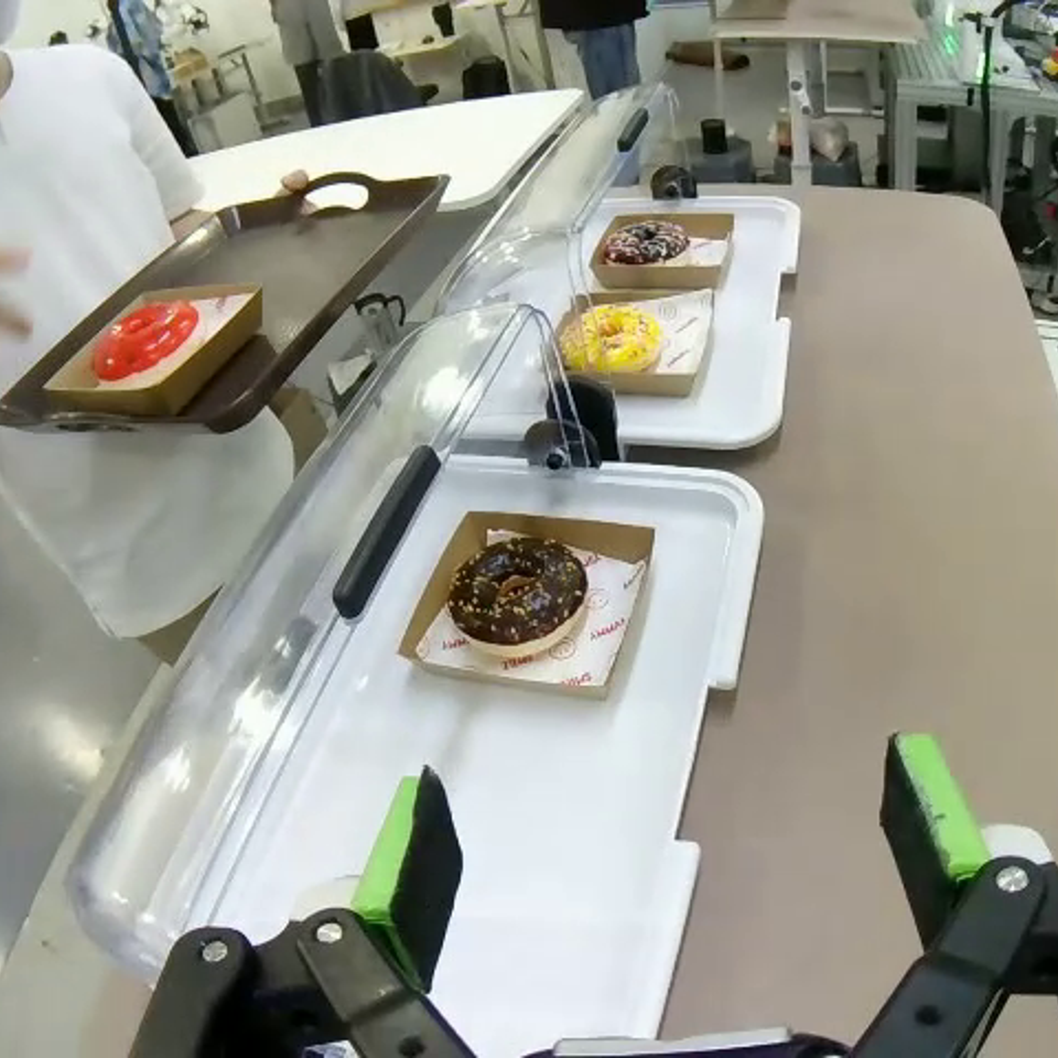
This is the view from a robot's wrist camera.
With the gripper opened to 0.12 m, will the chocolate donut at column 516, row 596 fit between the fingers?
Yep.
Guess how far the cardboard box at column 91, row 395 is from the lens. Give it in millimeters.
About 464 mm.
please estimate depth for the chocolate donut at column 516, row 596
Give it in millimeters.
About 517 mm.
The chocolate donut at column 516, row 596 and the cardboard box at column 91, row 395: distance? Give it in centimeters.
About 32.6 cm.
